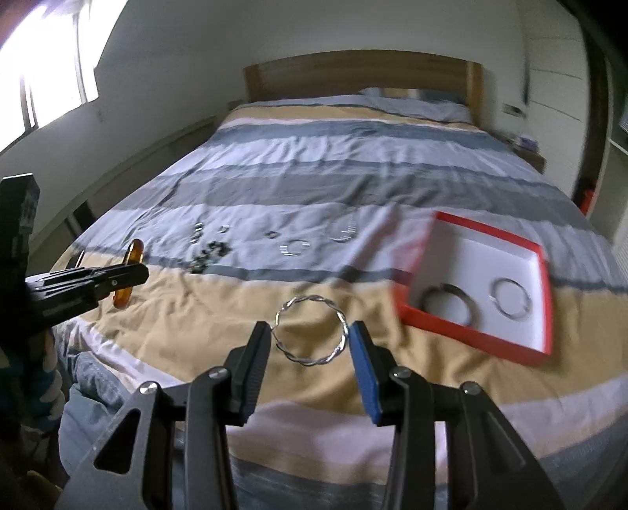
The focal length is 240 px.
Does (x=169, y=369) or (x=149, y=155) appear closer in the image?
(x=169, y=369)

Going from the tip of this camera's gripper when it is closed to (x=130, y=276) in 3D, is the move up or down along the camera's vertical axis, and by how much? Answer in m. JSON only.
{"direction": "up", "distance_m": 0.026}

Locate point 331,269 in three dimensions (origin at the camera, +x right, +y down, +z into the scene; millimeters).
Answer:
(30, 8, 336)

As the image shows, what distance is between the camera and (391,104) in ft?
4.040

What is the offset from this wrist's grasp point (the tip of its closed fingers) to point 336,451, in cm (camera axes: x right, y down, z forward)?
(2.2, 13.0, 3.7)

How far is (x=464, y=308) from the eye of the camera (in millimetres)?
262

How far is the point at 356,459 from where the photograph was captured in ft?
0.514

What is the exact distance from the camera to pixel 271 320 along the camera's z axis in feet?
0.927

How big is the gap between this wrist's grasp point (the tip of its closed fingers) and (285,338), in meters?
0.141

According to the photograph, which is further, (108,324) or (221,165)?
(221,165)

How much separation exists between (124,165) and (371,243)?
1630 mm

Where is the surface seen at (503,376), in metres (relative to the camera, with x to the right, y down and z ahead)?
(0.215, 0.125, 0.181)

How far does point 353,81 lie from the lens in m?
1.362

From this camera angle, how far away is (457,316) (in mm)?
258

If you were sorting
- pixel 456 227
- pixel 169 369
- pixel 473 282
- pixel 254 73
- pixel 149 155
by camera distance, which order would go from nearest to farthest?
pixel 169 369, pixel 473 282, pixel 456 227, pixel 149 155, pixel 254 73

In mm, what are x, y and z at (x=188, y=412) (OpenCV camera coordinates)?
(-37, 45, 56)

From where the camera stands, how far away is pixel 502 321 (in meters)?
0.235

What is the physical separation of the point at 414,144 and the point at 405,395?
0.919 meters

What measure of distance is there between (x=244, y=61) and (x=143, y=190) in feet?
5.079

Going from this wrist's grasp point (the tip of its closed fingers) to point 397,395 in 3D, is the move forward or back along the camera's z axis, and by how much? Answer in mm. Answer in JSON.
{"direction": "back", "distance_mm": 60}

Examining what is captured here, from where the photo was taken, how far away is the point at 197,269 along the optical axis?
0.378m

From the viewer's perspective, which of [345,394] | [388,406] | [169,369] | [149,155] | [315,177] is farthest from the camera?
[149,155]

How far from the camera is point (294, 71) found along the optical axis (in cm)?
140.3

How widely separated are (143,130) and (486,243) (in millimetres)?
1916

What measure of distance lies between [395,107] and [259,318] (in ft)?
5.038

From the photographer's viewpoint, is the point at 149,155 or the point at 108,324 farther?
the point at 149,155

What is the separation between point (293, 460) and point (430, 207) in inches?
18.21
